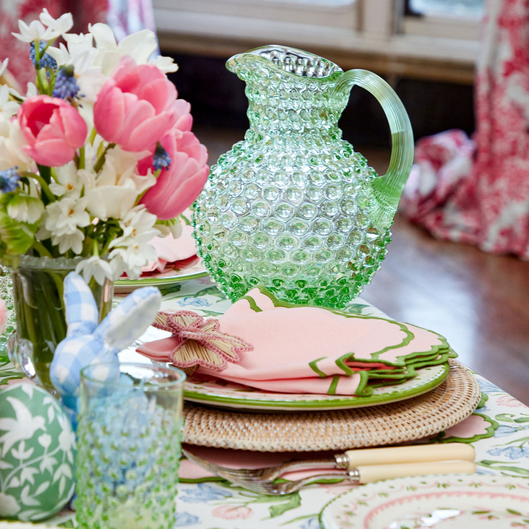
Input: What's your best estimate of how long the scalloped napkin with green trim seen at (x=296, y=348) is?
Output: ~26.7 cm
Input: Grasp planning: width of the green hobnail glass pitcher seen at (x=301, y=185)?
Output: ~19.3 cm
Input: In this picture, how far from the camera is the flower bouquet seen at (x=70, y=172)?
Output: ~91.4 cm
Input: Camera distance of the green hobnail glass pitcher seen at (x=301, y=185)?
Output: ~123.4 cm
